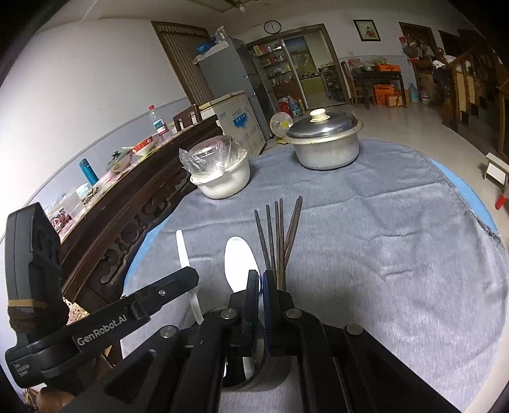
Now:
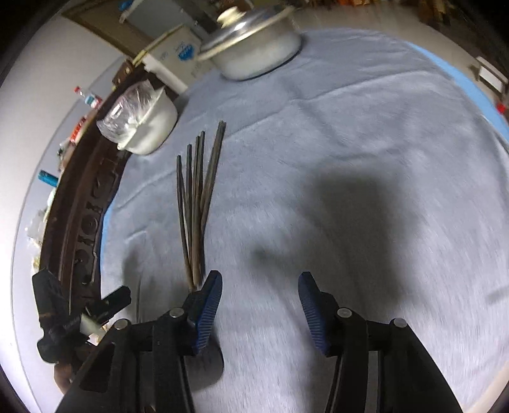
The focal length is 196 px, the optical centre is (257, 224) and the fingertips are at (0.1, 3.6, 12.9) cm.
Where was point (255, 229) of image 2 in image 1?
[331, 271]
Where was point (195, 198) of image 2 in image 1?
[279, 245]
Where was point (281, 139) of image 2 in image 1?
[347, 220]
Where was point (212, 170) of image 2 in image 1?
[294, 229]
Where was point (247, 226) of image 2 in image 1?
[324, 269]
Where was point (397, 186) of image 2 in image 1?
[414, 251]
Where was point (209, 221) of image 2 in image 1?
[290, 263]
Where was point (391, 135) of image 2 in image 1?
[413, 225]
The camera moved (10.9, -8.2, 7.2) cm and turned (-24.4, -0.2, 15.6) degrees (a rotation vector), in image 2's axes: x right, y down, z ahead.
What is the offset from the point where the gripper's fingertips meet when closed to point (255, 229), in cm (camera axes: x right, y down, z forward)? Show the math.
Same point in image 1: (331, 271)
Lens distortion: too large to triangulate
Estimated depth ≈ 19.4 cm
Right of the camera = (x - centre x) · depth / focal length = (255 - 257) · 19.4 / 196 = -0.2 cm
Down from the camera = (y - centre y) · depth / focal length = (229 - 224) · 19.4 / 196 = 0.5 cm
Offset = (right, down, depth) - fingertips = (-0.2, 0.5, 19.4) - (0.1, 3.6, 12.9) = (-0.3, -3.1, 6.5) cm
Between the fingers? no
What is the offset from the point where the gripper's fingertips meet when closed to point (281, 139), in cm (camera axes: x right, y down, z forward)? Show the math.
Same point in image 1: (347, 220)
Lens distortion: too large to triangulate
Estimated depth ≈ 21.1 cm
Right of the camera ≈ 2.8 cm
Down from the camera ≈ -9.7 cm
Offset = (right, down, depth) - fingertips = (2.8, -9.7, 21.1) - (0.1, 3.6, 12.9) = (2.7, -13.3, 8.2) cm
Between the fingers? no
